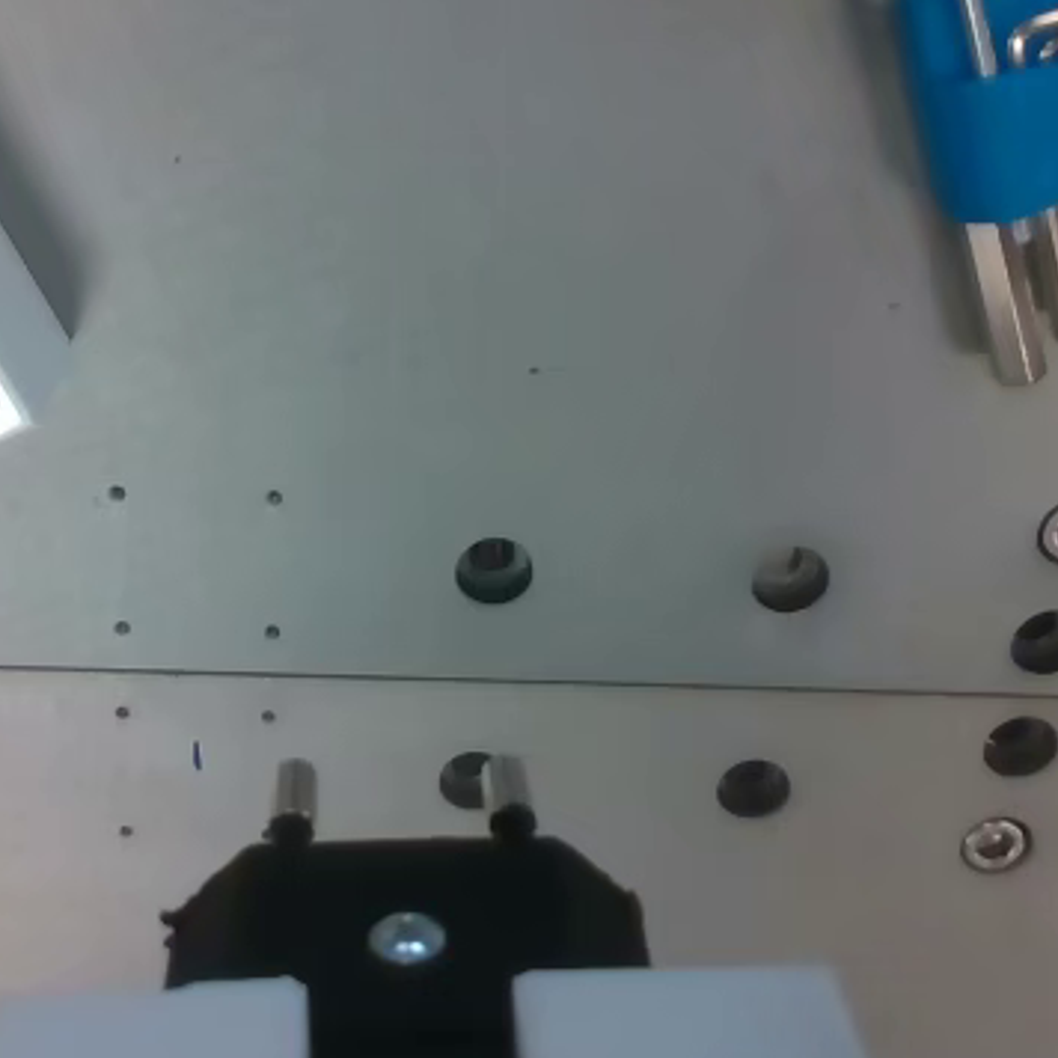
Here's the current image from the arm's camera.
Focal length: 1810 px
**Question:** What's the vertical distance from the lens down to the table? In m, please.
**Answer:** Approximately 0.373 m

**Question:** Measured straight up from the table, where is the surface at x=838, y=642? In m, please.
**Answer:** Approximately 0.000 m

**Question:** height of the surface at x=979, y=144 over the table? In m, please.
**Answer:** Approximately 0.021 m

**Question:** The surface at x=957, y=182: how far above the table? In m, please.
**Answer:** Approximately 0.016 m

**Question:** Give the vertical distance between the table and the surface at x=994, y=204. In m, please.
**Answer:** Approximately 0.022 m

